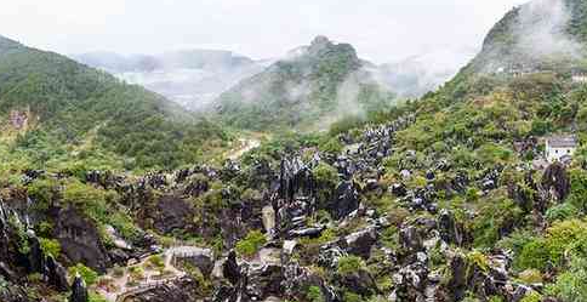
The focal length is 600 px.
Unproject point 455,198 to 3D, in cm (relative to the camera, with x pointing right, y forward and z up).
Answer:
(1728, 6400, -506)

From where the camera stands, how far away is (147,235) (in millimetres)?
55566

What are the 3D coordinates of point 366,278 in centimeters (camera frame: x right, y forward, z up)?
(521, 4250, -905)

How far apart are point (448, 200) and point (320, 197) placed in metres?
13.8

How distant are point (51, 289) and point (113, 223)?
20103mm

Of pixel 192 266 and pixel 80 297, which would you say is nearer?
pixel 80 297

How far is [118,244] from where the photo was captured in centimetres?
5132

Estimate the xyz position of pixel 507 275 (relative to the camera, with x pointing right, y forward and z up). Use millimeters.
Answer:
(14030, 39189, -8192)

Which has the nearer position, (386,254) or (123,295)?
(123,295)

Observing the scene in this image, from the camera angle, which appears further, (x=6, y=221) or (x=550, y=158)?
(x=550, y=158)

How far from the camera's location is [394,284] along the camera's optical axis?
42769 mm

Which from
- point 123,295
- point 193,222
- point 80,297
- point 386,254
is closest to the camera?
point 80,297

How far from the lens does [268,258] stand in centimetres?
5335

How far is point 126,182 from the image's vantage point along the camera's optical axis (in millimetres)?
73478

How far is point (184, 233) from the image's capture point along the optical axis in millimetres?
66040

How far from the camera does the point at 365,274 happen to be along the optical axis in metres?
42.7

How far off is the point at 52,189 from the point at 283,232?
21938 mm

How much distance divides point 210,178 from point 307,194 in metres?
15.7

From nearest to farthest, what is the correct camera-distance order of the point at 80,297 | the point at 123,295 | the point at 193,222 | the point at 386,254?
1. the point at 80,297
2. the point at 123,295
3. the point at 386,254
4. the point at 193,222

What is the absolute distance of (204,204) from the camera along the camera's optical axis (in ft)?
226

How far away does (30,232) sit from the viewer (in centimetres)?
3594

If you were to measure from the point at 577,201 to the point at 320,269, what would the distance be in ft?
80.5

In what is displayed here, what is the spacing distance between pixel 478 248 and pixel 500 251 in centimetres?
386
